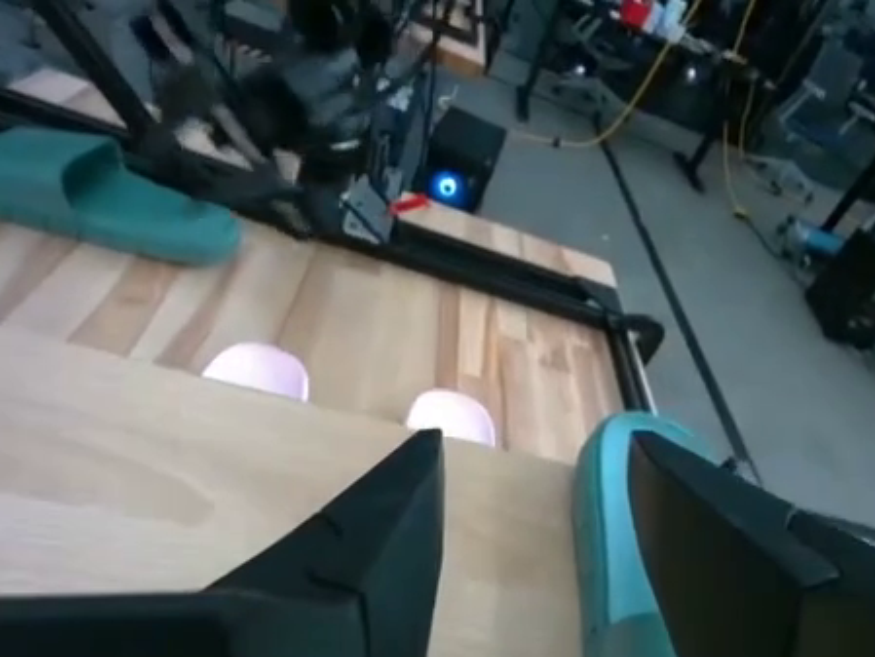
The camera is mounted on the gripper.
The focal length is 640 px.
Q: how much to move the arm left or right and up or down so it lines up with the teal slide seen at (610, 566)
(a) left by 1.4 in and down by 4.5 in
(b) left by 1.4 in and up by 4.5 in
(c) right by 1.4 in and down by 4.5 in
(d) right by 1.4 in and up by 4.5 in
A: (c)
Q: Along the approach direction, how far must the gripper still advance to reach the teal slide seen at (610, 566)?
(a) 4.4 in
(b) 2.0 in
A: (a)
